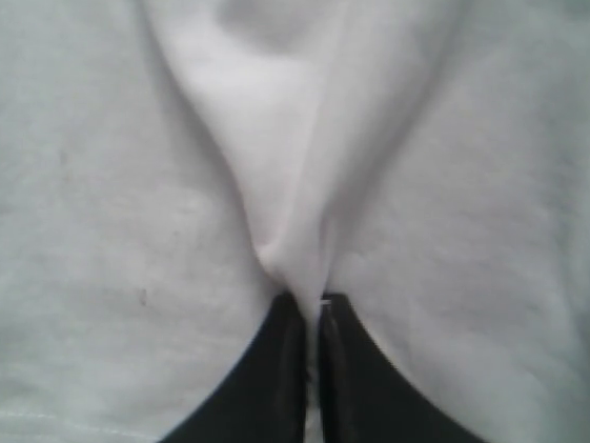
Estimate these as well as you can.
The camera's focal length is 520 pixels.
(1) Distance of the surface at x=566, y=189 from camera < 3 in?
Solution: No
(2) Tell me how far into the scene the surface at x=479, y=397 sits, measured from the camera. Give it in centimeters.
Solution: 12.7 cm
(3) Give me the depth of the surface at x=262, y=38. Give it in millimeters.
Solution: 109 mm
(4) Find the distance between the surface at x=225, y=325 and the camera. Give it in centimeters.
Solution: 13.3 cm
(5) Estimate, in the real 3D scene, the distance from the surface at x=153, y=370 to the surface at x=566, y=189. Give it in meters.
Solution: 0.110 m
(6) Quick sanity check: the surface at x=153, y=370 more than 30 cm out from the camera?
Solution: No
